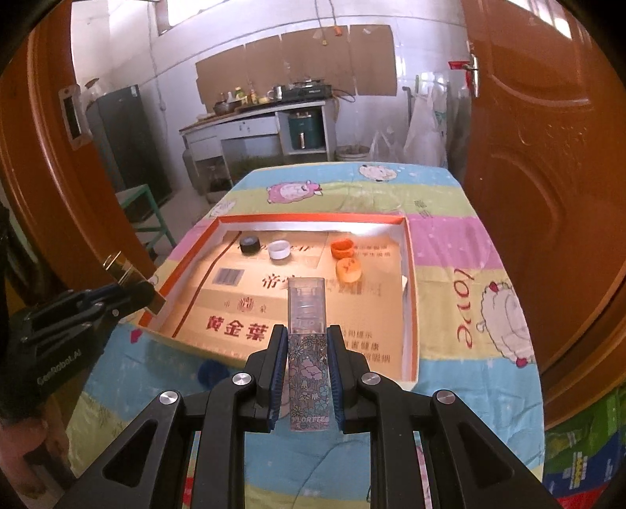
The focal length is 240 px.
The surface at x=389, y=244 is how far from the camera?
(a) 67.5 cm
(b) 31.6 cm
(b)
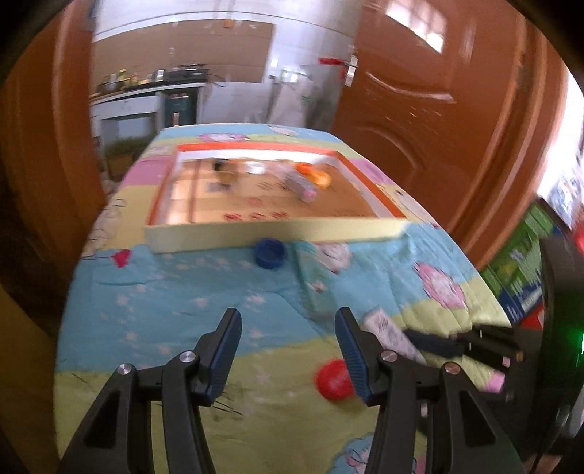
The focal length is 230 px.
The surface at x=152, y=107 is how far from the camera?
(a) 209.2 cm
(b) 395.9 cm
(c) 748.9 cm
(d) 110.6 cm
(d)
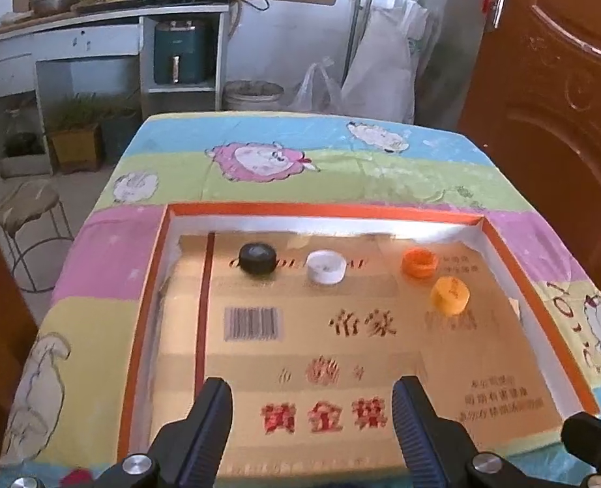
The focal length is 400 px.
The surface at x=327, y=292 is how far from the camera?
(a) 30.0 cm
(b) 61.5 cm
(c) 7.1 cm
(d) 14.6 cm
(a)
